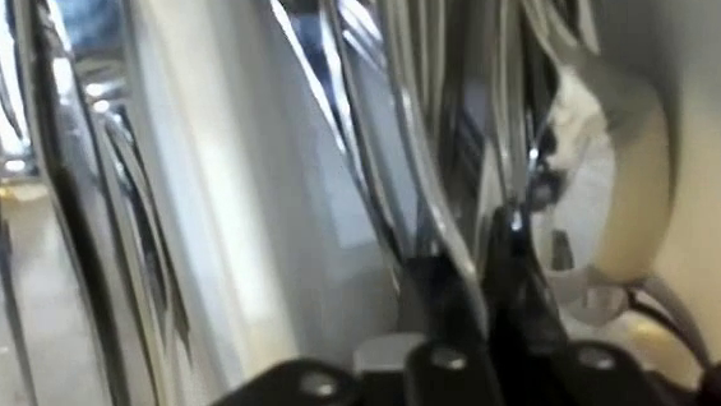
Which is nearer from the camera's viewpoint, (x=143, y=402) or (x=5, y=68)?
(x=5, y=68)

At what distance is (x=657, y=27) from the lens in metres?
0.184

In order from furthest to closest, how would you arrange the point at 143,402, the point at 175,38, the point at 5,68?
the point at 143,402 → the point at 5,68 → the point at 175,38

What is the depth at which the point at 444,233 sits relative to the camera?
0.565ft

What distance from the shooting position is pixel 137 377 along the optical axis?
191 mm

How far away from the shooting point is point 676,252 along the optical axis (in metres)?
0.191

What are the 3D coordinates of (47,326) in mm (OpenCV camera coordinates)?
(-63, 25, 183)

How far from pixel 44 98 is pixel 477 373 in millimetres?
97

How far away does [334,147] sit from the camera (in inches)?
7.28

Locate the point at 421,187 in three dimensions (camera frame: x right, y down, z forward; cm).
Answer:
(1.1, -0.3, 17.6)

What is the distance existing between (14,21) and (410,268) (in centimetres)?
8.4

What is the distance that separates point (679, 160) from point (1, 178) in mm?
130

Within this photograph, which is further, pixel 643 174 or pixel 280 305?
pixel 643 174

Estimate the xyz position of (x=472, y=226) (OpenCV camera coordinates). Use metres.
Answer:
(0.021, 0.005, 0.180)

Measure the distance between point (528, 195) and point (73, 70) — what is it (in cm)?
9.0

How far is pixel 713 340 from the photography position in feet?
0.618

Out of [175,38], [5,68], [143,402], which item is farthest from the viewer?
[143,402]

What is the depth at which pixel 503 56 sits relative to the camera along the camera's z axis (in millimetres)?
182

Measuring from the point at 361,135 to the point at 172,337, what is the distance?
5.7 cm

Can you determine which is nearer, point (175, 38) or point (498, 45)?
point (175, 38)

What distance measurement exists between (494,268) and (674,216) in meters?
0.048

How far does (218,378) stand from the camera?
193mm

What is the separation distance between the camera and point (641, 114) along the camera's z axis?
18.6 centimetres
